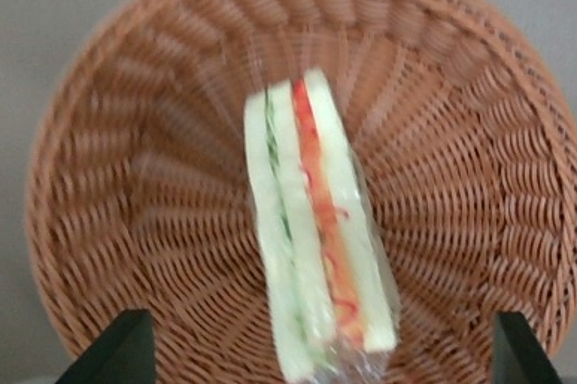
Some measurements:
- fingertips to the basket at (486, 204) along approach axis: 17.1 centimeters
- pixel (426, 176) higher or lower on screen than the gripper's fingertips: Higher
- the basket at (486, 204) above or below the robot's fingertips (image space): Above
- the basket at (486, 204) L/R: Right
